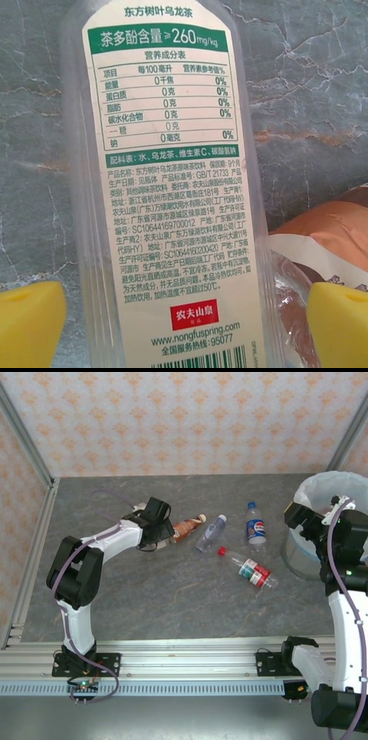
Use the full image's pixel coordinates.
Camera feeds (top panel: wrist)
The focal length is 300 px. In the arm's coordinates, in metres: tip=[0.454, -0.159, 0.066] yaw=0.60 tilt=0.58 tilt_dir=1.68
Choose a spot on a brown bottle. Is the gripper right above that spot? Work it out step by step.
Brown bottle: pixel (354, 238)
Going straight down, the gripper lands at: (185, 296)
Gap right in the image ≈ 0.063 m
Gap up in the image ≈ 0.015 m
Image right, in the arm's axes = (cos(yaw), sin(yaw)) = (cos(0.60), sin(0.60)) = (0.825, 0.565)
Image up, in the arm's axes = (-sin(yaw), cos(yaw)) = (-0.565, 0.825)
Move = gap right × image right + gap up × image up = 0.063 × (0.825, 0.565) + 0.015 × (-0.565, 0.825) = (0.044, 0.048) m
Goal = tip + move = (0.454, -0.159) + (0.044, 0.048) = (0.498, -0.111) m
Length of the move = √(0.044² + 0.048²) = 0.065 m
Lined up (within 0.02 m)? 0.065 ≥ 0.02, so no
